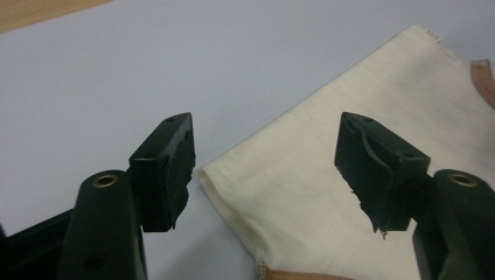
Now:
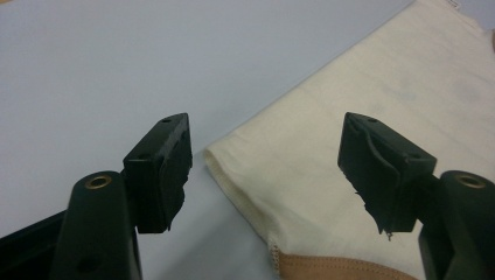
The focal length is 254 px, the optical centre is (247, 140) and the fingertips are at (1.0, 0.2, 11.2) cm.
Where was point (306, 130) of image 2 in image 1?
[295, 152]
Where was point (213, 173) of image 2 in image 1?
[206, 191]
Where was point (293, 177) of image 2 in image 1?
[282, 197]
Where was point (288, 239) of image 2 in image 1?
[275, 256]
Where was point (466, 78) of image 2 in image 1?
[446, 106]
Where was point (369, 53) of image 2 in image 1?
[356, 80]
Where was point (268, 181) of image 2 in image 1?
[257, 200]
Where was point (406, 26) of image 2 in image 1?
[391, 56]
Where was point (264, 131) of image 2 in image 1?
[256, 152]
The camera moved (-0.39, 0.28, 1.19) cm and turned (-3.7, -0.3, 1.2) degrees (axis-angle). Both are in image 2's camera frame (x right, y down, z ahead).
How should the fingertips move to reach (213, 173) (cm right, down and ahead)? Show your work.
Match in image 1: (206, 191)
Lens distortion: small
With the camera's turn undone = (206, 191) rotated by (3.7, 0.3, -1.2) degrees = (209, 175)
Disparity in x = 209 − 213 = -4 px, too small to triangulate
Estimated depth ≈ 14.6 cm
Right of the camera = (x − centre x) × depth ÷ focal length = (213 − 247) × 14.6 ÷ 254 = -2.0 cm
Down from the camera = (y − centre y) × depth ÷ focal length = (173 − 140) × 14.6 ÷ 254 = 1.9 cm
From the fingertips = (right, down, depth) − fingertips = (-2.0, 1.9, 14.6) − (1.0, 0.2, 11.2) = (-3.0, 1.7, 3.4) cm
If I closed now, would that point be between the fingertips? no
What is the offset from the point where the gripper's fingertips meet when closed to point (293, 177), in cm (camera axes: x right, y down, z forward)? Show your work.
Match in image 1: (282, 197)
Lens distortion: small
With the camera's turn undone = (282, 197) rotated by (3.7, 0.3, -1.2) degrees = (284, 179)
Disparity in x = 284 − 293 = -9 px, too small to triangulate
Estimated depth ≈ 15.1 cm
Right of the camera = (x − centre x) × depth ÷ focal length = (293 − 247) × 15.1 ÷ 254 = 2.7 cm
Down from the camera = (y − centre y) × depth ÷ focal length = (177 − 140) × 15.1 ÷ 254 = 2.2 cm
From the fingertips = (right, down, depth) − fingertips = (2.7, 2.2, 15.1) − (1.0, 0.2, 11.2) = (1.7, 2.0, 3.9) cm
If I closed now, would that point be between the fingertips? no
